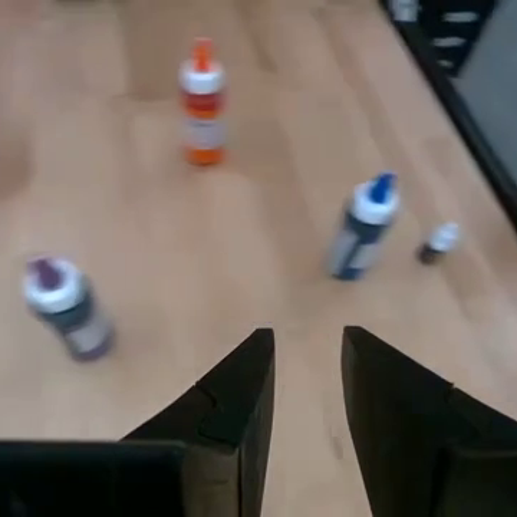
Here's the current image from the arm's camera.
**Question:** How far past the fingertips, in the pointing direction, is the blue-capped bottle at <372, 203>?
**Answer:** ~0.215 m.

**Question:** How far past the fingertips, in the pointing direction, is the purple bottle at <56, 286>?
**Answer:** ~0.140 m.

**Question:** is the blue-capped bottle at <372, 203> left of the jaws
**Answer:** Nope.

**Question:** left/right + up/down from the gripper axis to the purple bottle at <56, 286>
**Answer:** Left by 0.127 m, down by 0.044 m.

